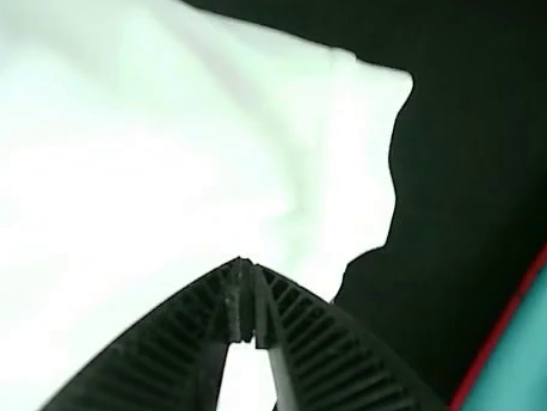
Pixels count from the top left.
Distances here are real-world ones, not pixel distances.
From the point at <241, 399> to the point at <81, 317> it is 2.5 in.
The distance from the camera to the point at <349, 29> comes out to 7.1 in.
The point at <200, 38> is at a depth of 6.9 in.
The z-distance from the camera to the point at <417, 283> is 7.9 in.
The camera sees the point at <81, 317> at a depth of 7.4 in.
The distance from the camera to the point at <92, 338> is 7.5 in.
